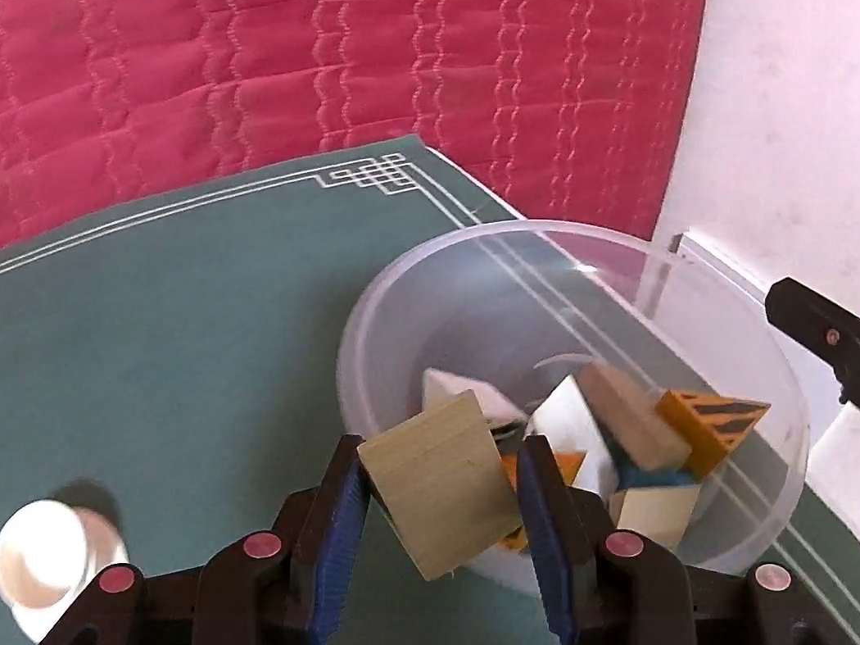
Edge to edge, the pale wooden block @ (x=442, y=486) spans 29 mm.
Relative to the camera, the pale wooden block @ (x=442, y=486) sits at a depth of 108 mm.
